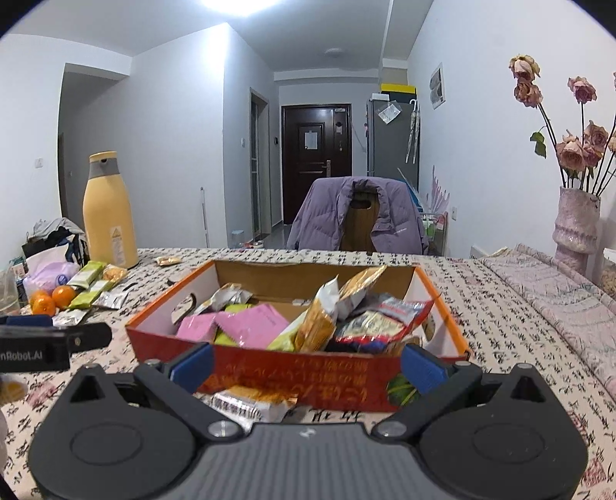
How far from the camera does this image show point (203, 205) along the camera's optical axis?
278.5cm

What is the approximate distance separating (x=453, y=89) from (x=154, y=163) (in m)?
2.952

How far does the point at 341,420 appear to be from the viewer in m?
0.234

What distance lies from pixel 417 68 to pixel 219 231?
2820 mm

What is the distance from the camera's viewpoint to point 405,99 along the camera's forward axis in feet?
8.500

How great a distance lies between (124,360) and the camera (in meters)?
0.300

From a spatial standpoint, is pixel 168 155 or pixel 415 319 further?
pixel 168 155

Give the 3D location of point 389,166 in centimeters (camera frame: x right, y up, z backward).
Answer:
(87.6, 121.3, -286.3)

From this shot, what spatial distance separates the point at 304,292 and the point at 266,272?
0.221ft

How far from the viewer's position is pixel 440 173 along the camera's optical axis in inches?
80.29

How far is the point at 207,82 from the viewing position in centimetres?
229.5

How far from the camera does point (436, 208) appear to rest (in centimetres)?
216.6

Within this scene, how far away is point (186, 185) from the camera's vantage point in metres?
2.720

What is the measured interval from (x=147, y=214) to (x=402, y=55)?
3.690m

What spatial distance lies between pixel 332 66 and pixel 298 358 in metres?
4.735

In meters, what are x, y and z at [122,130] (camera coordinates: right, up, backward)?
(-2.224, 1.755, -2.542)

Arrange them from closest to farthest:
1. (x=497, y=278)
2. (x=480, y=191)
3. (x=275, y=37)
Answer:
(x=497, y=278) → (x=480, y=191) → (x=275, y=37)

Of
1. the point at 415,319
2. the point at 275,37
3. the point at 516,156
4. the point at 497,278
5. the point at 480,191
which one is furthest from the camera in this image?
the point at 275,37

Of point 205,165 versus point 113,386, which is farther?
point 205,165

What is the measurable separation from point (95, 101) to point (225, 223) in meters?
2.659

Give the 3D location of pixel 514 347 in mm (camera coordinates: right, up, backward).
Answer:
(282, -96, -311)

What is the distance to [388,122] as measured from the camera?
2666mm
